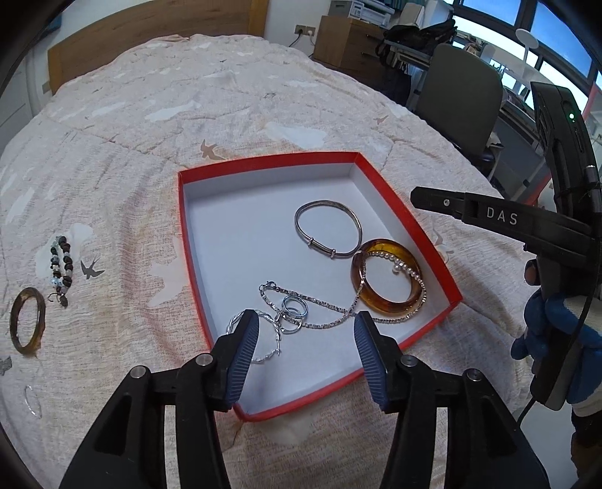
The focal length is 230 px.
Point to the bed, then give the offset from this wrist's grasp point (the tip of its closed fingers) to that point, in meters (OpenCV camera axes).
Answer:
[151,131], offset (-0.261, -0.245, 0.153)

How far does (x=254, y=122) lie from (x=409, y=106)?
164.0 cm

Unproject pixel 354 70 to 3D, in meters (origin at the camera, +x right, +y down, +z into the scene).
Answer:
(0.348, -1.325, 1.236)

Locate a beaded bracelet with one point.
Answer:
[62,265]

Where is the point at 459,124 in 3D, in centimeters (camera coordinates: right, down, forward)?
(66.9, -57.7, 72.7)

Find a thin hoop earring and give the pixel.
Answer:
(33, 401)

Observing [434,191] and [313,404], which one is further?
[434,191]

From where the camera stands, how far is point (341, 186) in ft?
0.881

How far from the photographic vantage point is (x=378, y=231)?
0.798 feet

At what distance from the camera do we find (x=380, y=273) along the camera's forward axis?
21.1 cm

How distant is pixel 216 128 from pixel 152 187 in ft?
0.525

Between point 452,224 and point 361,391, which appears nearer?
point 361,391

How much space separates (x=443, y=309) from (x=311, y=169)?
202 mm

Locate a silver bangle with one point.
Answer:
(327, 230)

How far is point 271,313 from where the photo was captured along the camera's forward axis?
0.171m

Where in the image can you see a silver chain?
(331, 312)

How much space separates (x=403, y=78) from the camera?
1.176 m

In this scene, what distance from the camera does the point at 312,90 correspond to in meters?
0.474

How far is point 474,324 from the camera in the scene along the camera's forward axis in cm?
19.0

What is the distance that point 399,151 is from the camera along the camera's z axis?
35.3cm

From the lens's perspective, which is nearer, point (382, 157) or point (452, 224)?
point (452, 224)

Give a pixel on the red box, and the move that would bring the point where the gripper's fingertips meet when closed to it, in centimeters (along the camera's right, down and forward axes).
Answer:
(183, 210), offset (-10.1, -7.3, 4.0)

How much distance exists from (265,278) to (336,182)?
15.1cm
